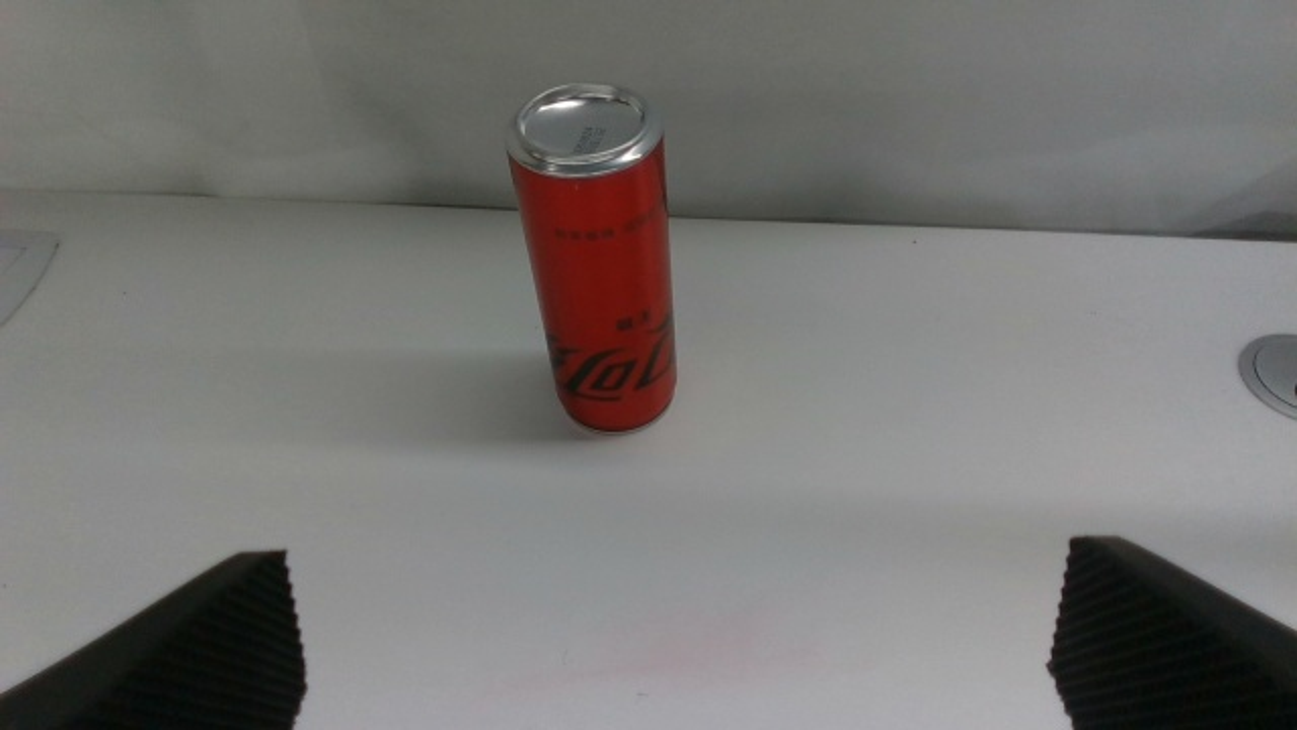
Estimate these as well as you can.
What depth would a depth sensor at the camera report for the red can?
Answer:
31.7 cm
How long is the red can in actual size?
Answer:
15.4 cm
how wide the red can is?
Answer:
5.3 cm
